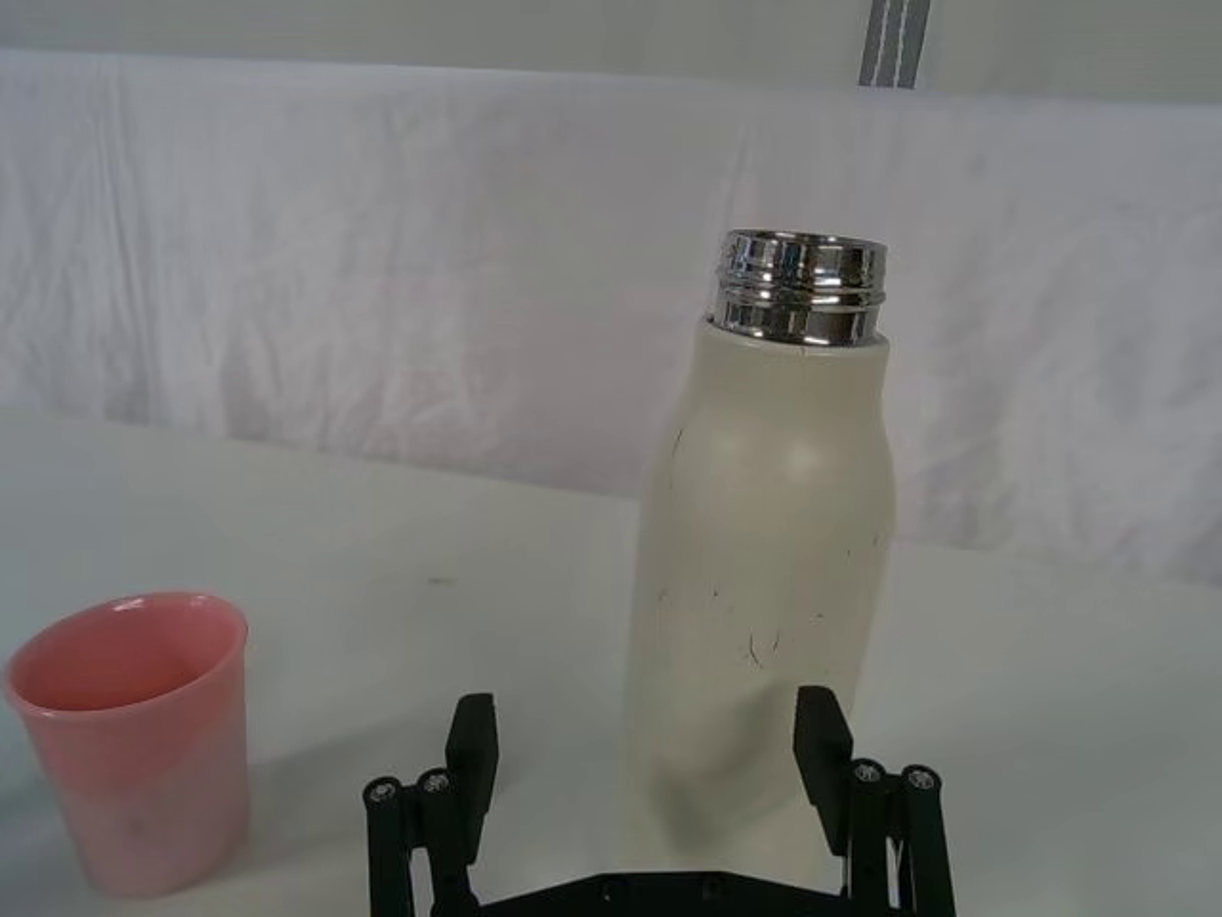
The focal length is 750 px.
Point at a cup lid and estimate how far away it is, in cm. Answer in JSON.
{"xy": [140, 734], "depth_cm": 22.2}
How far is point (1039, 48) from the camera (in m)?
0.676
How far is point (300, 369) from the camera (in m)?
0.684
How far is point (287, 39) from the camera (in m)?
0.825
